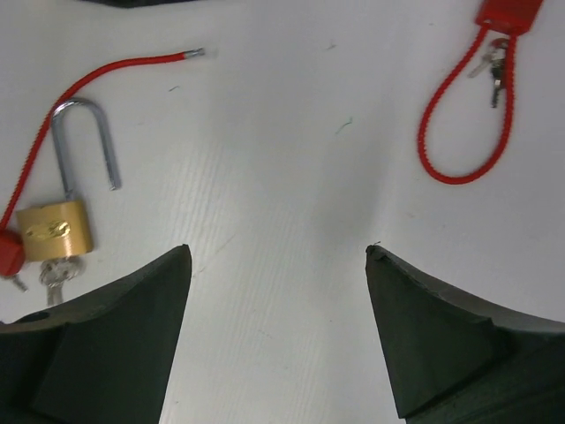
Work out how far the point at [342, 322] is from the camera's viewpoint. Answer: Around 0.275 m
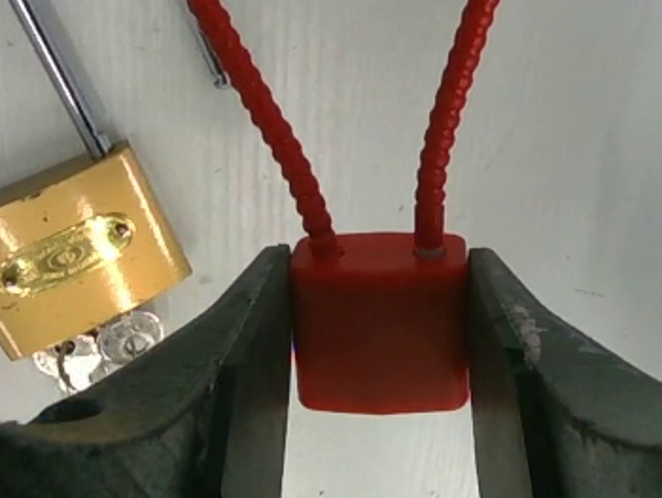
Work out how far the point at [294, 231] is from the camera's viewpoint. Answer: Around 0.247 m
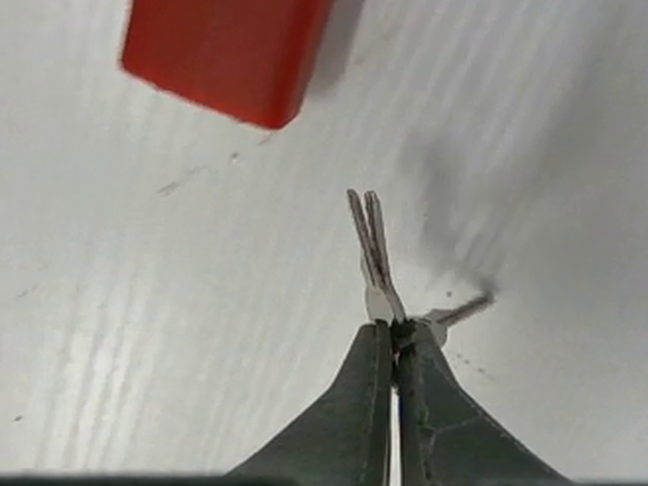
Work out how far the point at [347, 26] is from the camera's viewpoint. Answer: Around 0.153 m
